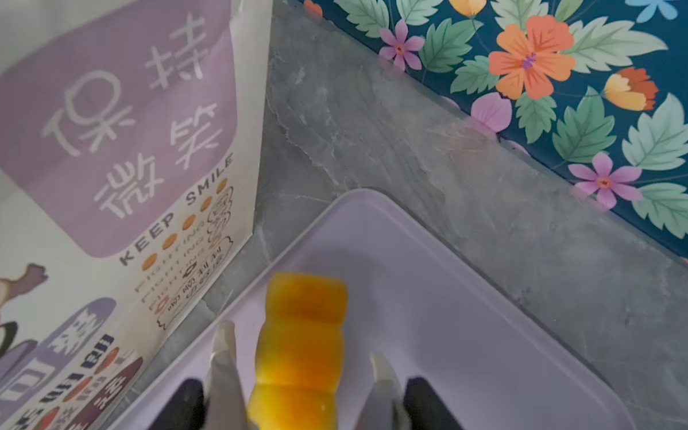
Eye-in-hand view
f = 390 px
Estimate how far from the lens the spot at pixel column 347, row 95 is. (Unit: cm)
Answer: 41 centimeters
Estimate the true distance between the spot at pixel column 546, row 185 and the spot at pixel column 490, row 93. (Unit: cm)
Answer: 10 centimeters
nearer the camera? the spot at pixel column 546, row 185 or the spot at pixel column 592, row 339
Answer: The spot at pixel column 592, row 339
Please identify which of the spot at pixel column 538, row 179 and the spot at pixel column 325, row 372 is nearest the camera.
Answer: The spot at pixel column 325, row 372
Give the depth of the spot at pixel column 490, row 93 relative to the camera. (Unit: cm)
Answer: 43 centimeters
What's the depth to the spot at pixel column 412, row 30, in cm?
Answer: 43 centimeters
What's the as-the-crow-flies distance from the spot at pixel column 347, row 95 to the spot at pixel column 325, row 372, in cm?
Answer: 28 centimeters
